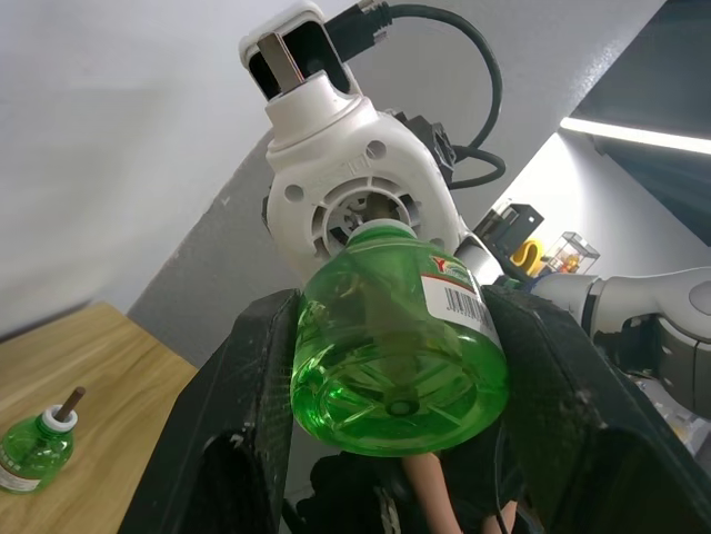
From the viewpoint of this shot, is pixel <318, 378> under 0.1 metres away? yes
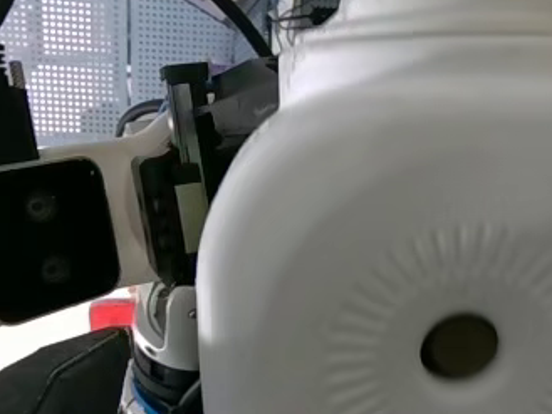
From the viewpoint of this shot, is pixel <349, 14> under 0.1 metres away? yes
